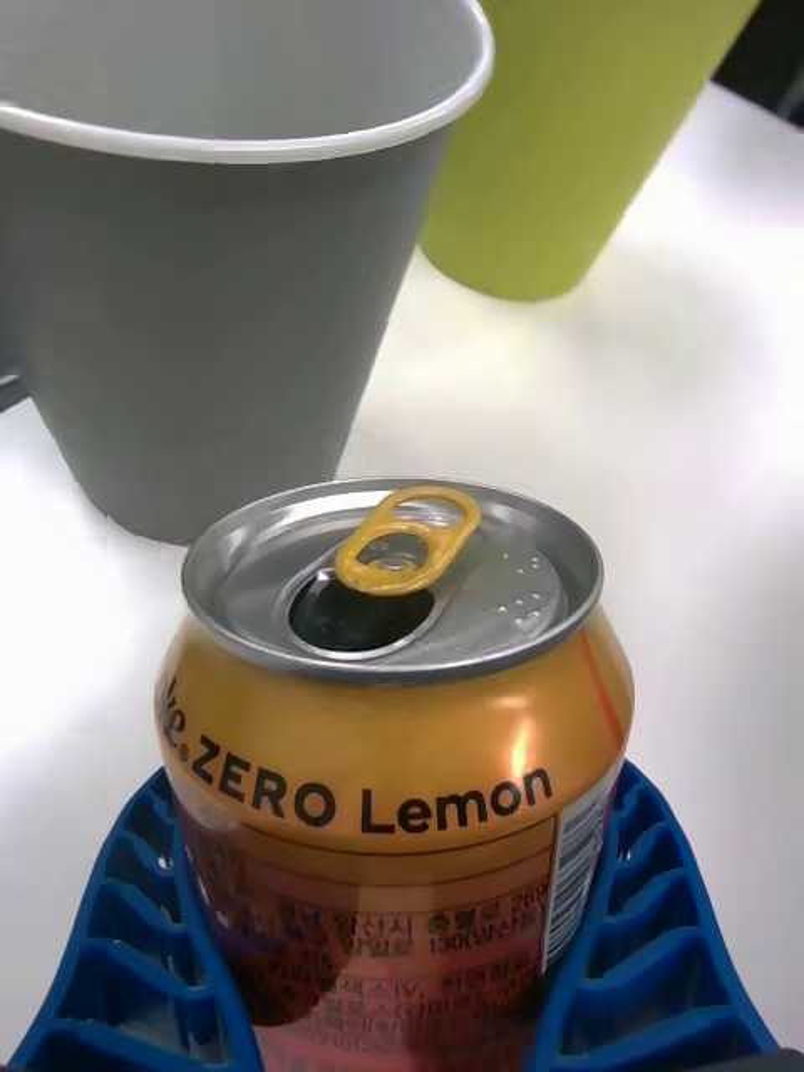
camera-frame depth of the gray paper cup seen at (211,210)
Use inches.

6.9

